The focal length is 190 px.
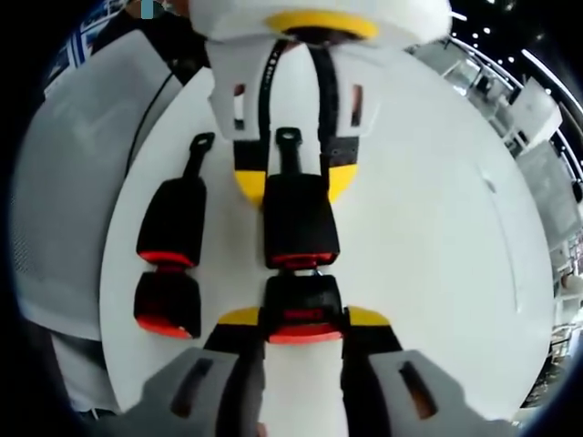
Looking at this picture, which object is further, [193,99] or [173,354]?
[193,99]

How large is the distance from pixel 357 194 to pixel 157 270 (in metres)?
0.190

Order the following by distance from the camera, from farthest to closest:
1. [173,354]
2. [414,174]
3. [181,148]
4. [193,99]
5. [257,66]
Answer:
[193,99] > [414,174] > [181,148] > [173,354] > [257,66]

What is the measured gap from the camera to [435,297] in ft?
0.479

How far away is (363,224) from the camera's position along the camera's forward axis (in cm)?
17.0

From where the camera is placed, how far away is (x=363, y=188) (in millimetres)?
187

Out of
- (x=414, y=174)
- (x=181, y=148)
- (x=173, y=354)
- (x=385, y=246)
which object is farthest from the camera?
(x=414, y=174)

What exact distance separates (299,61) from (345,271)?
466 millimetres

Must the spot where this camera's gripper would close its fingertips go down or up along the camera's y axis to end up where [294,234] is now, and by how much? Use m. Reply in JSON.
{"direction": "up", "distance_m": 0.055}

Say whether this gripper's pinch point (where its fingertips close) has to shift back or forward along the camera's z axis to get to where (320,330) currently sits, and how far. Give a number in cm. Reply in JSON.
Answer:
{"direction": "back", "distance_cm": 2.0}

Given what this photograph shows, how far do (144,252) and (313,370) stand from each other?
0.499ft

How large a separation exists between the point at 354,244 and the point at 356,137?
3.48 inches

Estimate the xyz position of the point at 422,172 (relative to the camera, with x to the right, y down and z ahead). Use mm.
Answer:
(165, -68, 213)

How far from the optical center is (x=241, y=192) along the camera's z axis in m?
0.171

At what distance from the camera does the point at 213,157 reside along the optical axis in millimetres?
185

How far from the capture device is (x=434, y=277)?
0.155m

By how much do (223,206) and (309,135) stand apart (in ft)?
0.427

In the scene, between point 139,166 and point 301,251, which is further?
point 139,166

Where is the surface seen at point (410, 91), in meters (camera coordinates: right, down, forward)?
(0.294, -0.346, 0.353)

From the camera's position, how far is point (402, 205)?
7.28 inches

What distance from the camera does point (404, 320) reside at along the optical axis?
0.136 m

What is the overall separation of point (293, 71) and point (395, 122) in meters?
0.226

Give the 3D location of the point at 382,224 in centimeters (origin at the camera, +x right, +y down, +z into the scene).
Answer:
(8.0, 0.1, 17.2)

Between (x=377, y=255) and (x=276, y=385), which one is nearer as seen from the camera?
(x=276, y=385)

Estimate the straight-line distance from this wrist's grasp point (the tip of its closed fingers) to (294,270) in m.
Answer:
0.031

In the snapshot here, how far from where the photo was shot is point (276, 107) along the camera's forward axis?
0.234 metres

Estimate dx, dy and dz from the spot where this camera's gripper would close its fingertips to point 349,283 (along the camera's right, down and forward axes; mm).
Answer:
(37, -14, 21)
